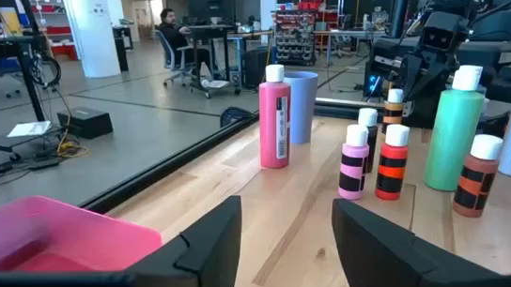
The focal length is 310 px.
(1) With a single light equally far from each, which of the green paint bottle seen at <460, 102> or the white cap seen at <486, 150> would shade a bigger patch of the surface behind it? Answer in JSON.
Solution: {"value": "the green paint bottle"}
(2) Which direction, left or right, must x grow across the image so that the pink bottle seen at <274, 89> gets a smaller x than the white cap seen at <486, 150>? Answer in JSON.
Solution: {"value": "right"}
(3) If you subtract the horizontal image position of the green paint bottle seen at <460, 102> from that of the pink bottle seen at <274, 89>, measured from the left edge, is the result positive? Answer in JSON.
Solution: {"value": "no"}
(4) A tally swapped the sizes of the two items. Which item, the green paint bottle seen at <460, 102> or the white cap seen at <486, 150>, did it record as the small one? Answer in JSON.
Solution: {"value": "the green paint bottle"}
